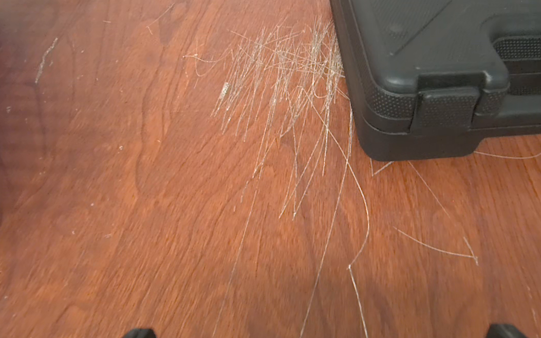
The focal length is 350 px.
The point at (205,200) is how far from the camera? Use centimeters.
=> 20.1 centimeters.
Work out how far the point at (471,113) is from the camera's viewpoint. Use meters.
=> 0.159 meters.
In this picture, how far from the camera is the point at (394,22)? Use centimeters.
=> 18.0 centimeters.
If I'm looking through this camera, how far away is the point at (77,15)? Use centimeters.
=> 32.1 centimeters.
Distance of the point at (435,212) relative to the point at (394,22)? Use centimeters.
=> 10.0 centimeters.
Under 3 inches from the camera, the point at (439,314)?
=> No.
